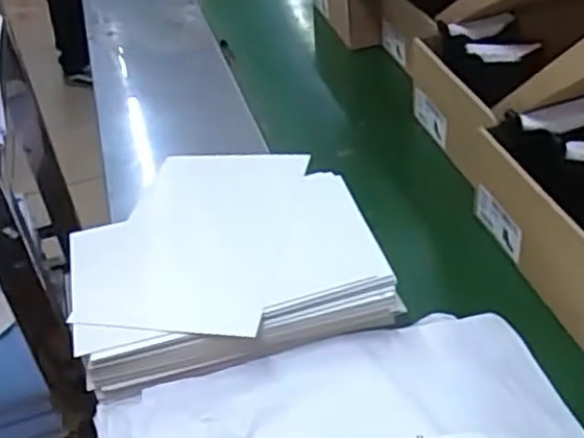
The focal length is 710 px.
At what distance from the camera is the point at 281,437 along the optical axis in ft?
2.062

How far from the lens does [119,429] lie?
0.651 meters

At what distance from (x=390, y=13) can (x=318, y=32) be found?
0.454 meters

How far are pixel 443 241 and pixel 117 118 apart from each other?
23.20 inches

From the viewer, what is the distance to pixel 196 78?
62.53 inches

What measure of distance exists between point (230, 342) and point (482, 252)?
0.397 metres

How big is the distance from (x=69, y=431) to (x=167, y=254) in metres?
0.261

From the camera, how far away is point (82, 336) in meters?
0.671

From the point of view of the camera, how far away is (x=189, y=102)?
1663mm

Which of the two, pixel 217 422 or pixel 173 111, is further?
pixel 173 111

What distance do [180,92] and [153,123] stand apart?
13.7 centimetres

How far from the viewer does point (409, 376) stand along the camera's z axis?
26.25 inches

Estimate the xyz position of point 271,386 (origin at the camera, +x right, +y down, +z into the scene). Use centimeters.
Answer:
(-1.9, 15.6, 66.1)

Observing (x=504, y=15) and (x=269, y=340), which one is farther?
(x=504, y=15)

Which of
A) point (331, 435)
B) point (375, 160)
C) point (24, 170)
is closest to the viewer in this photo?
point (331, 435)

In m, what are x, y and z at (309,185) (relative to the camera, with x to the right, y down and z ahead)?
(0.021, -0.041, 0.845)

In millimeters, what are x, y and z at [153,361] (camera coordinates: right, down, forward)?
(-131, 135, 674)

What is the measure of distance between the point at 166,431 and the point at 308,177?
0.342 meters

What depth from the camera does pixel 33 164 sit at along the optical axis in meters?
1.086

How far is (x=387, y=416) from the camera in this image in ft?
2.065

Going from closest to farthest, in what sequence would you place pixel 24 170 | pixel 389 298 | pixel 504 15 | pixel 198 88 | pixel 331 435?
pixel 331 435
pixel 389 298
pixel 504 15
pixel 24 170
pixel 198 88

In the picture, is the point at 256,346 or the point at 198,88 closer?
the point at 256,346

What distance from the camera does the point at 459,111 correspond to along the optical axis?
3.174 ft
